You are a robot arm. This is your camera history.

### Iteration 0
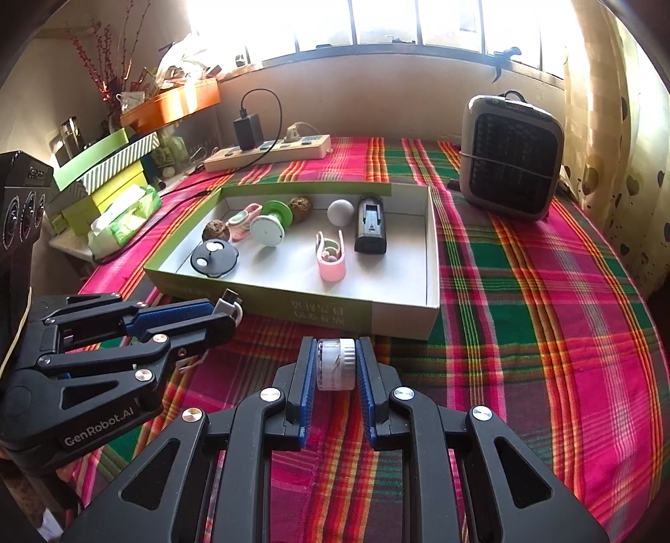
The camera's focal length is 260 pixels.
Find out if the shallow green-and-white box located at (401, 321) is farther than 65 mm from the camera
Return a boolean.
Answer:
True
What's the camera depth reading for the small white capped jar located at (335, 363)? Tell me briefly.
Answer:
About 111 mm from the camera.

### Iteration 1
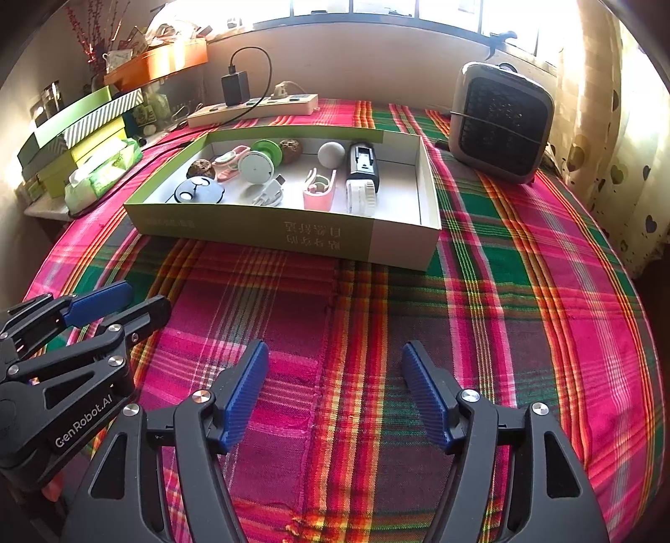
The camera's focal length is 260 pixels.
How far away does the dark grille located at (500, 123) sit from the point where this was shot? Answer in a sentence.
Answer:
It's roughly 189 mm from the lens.
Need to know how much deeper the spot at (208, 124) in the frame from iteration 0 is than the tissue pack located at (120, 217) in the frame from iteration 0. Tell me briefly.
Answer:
Around 235 mm, I think.
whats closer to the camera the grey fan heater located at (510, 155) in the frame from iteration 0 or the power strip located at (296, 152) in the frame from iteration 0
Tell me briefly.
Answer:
The grey fan heater, it seems.
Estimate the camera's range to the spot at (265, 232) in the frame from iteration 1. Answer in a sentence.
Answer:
It's about 152 mm away.
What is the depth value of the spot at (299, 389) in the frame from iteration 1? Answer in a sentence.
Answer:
I'd estimate 112 mm.
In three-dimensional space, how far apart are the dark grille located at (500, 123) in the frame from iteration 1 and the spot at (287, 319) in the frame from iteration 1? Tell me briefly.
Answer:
About 278 mm.
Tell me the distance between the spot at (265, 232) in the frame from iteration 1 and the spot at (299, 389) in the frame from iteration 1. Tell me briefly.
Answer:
Estimated: 93 mm.
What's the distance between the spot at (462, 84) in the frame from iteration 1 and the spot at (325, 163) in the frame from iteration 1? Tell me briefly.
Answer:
178 mm
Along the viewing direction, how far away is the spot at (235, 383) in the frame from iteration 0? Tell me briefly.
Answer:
Looks like 147 mm.
